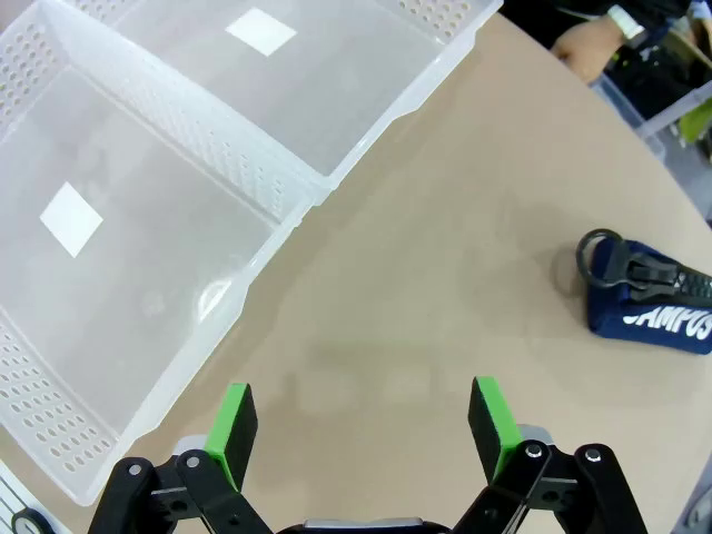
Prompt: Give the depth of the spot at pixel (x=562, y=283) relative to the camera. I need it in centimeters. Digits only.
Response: 29.3

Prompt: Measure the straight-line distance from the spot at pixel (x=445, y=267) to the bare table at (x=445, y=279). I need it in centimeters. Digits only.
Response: 0.9

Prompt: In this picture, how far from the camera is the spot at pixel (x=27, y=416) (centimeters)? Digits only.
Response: 16.7

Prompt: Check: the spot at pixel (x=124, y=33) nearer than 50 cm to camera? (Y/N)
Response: Y

